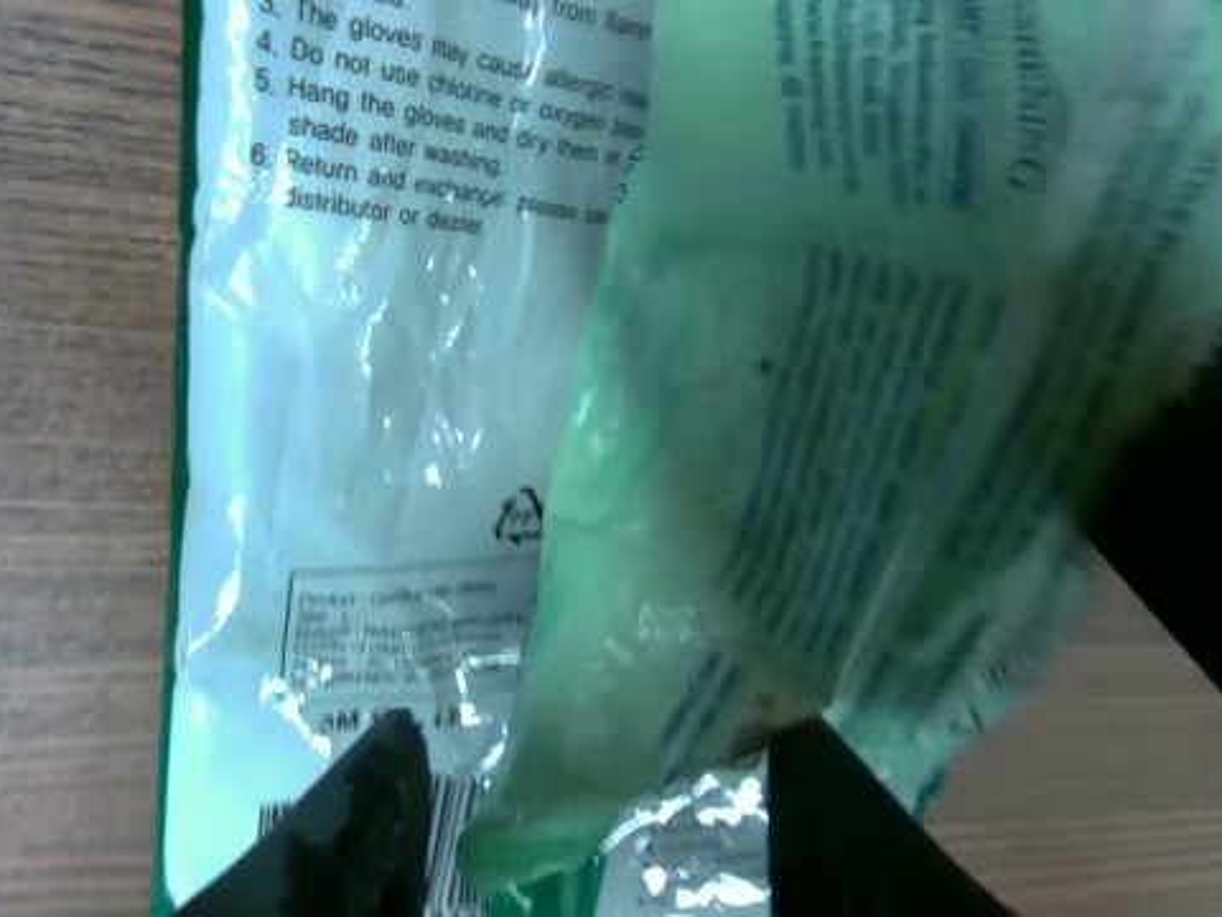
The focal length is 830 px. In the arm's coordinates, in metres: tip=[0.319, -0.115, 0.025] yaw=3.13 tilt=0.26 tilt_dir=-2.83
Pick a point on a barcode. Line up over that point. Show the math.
Barcode: pixel (454, 790)
Where the gripper would land: (571, 694)
Error right in the picture ≈ -0.015 m
Error up in the picture ≈ -0.023 m
Picture right, in the arm's axes = (cos(yaw), sin(yaw)) = (cos(3.13), sin(3.13)) = (-1.000, 0.012)
Picture up, in the arm's axes = (-sin(yaw), cos(yaw)) = (-0.012, -1.000)
Move = error right × picture right + error up × picture up = -0.015 × (-1.000, 0.012) + (-0.023) × (-0.012, -1.000) = (0.015, 0.023) m
New position = tip + move = (0.319, -0.115) + (0.015, 0.023) = (0.334, -0.092) m
Length of the move = √(0.015² + 0.023²) = 0.027 m
Lined up before moving (within 0.02 m)? 0.027 ≥ 0.02, so no
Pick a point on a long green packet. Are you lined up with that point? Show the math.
Long green packet: pixel (922, 281)
Where the gripper would land: (571, 694)
Error right in the picture ≈ 0.037 m
Error up in the picture ≈ 0.051 m
Picture right, in the arm's axes = (cos(yaw), sin(yaw)) = (cos(3.13), sin(3.13)) = (-1.000, 0.012)
Picture up, in the arm's axes = (-sin(yaw), cos(yaw)) = (-0.012, -1.000)
Move = error right × picture right + error up × picture up = 0.037 × (-1.000, 0.012) + 0.051 × (-0.012, -1.000) = (-0.038, -0.051) m
New position = tip + move = (0.319, -0.115) + (-0.038, -0.051) = (0.281, -0.166) m
Length of the move = √((-0.038)² + (-0.051)²) = 0.064 m
Lined up (within 0.02 m)? 0.064 ≥ 0.02, so no
